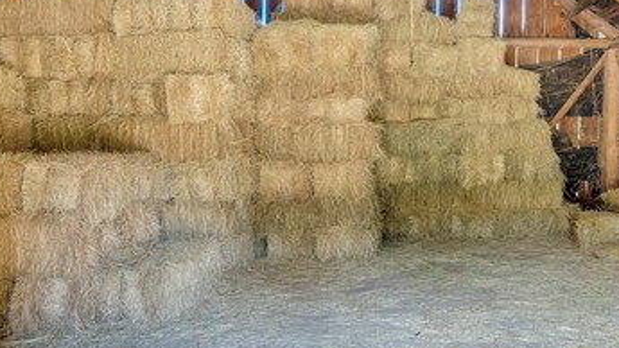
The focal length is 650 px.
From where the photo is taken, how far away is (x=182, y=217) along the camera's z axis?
6579mm

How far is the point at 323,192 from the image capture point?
23.7ft

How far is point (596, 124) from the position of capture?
9819 millimetres

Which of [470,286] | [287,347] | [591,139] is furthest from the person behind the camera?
[591,139]

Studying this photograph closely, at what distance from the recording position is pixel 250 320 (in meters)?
5.30

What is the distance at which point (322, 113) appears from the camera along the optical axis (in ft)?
23.6

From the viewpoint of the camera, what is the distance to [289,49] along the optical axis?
7116 millimetres

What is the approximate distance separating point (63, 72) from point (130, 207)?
5.90 feet

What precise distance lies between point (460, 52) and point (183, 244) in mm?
4306

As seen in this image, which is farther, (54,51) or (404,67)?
(404,67)

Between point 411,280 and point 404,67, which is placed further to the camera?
point 404,67

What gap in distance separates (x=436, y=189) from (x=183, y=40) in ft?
12.1

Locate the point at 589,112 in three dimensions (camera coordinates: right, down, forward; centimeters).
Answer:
(449, -98, 991)

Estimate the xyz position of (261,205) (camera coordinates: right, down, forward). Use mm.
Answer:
(-515, 338, 7392)

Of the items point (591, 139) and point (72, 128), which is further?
point (591, 139)

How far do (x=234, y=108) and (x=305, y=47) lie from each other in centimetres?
108

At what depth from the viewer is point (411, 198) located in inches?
325

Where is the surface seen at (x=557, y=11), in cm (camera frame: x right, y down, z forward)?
(404, -265, 1004)

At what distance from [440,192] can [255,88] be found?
2.73 m

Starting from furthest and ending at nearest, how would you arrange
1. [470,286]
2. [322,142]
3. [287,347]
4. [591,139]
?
[591,139]
[322,142]
[470,286]
[287,347]

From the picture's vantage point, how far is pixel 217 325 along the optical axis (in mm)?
5190

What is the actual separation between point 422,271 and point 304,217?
56.8 inches

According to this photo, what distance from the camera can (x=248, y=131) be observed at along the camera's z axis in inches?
284
